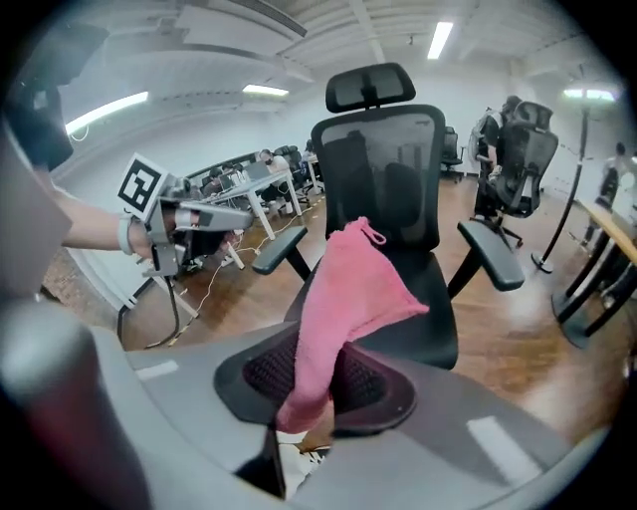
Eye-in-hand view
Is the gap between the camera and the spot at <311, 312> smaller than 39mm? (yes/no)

no

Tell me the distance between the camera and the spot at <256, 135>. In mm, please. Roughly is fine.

approx. 3422mm

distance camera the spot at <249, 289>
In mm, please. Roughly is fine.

approx. 1335mm

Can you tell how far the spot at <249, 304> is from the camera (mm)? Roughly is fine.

approx. 1189mm

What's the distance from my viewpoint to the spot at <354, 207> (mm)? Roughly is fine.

approx. 576mm

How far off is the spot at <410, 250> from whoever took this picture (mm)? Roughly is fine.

approx. 543mm

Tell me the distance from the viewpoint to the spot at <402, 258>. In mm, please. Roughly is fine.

approx. 523mm

